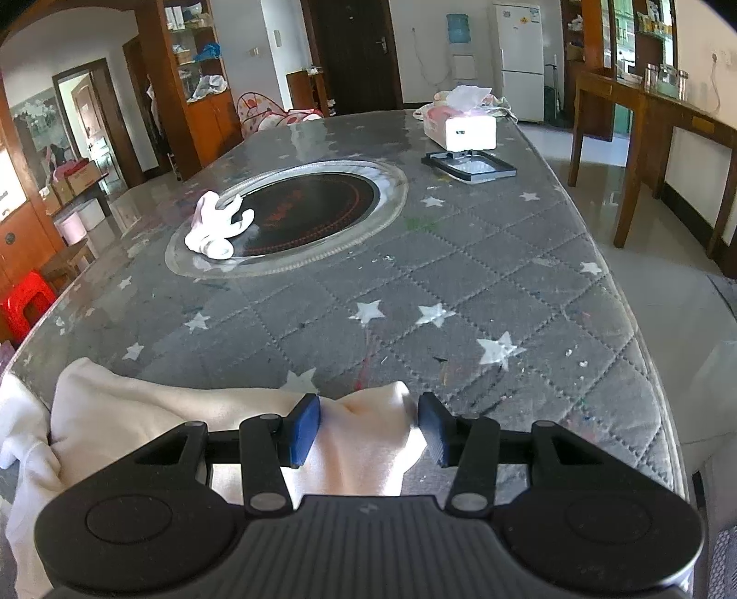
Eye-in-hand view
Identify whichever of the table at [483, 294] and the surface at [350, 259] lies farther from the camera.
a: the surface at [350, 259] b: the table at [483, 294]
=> a: the surface at [350, 259]
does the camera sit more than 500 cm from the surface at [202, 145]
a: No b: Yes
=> a: No
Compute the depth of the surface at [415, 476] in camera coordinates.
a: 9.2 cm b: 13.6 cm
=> b: 13.6 cm
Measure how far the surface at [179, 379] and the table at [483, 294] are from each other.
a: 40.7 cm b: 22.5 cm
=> b: 22.5 cm
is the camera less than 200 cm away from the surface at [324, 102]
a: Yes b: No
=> b: No
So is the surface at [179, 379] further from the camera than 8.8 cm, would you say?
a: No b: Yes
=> b: Yes
